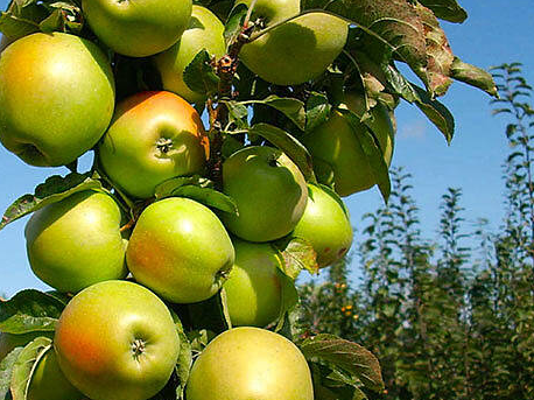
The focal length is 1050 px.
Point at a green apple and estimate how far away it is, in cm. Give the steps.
Pixel: (50, 97)
Endpoints: (33, 165), (67, 34)
Size in the image = sqrt((67 - 33)**2 + (165 - 34)**2) = 135 px
Physical size ~ 8.1 cm
Distance from the camera = focal length * physical size / size in the image = 1050 * 8.1 / 135 = 63.0 cm
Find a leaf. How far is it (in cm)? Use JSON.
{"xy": [13, 390], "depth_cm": 60.7}
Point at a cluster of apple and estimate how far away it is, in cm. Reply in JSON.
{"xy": [175, 272], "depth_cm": 61.9}
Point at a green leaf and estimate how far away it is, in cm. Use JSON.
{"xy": [49, 195], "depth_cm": 63.6}
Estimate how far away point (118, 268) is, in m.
0.649
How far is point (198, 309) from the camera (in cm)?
67.2
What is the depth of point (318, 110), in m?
0.665
